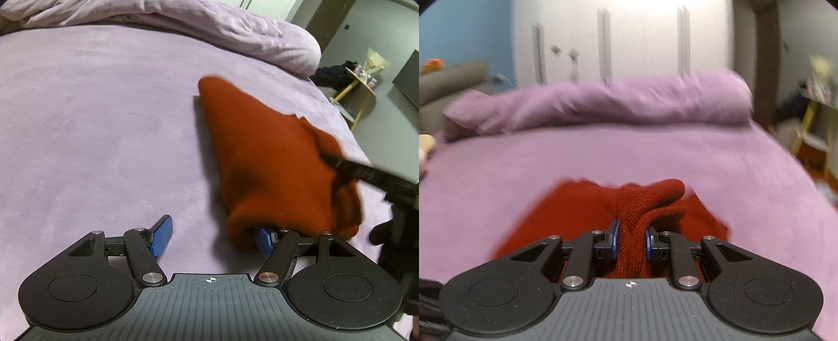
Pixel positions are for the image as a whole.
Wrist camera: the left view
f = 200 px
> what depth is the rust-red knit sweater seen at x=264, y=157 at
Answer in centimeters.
About 14 centimeters
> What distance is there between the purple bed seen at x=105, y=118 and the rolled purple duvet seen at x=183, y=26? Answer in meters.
About 0.53 meters
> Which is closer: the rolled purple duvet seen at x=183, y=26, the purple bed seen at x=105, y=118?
The purple bed
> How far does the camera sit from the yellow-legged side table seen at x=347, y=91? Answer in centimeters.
About 146 centimeters
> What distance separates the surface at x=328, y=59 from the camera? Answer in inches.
About 83 inches
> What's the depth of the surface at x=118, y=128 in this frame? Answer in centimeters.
About 21 centimeters
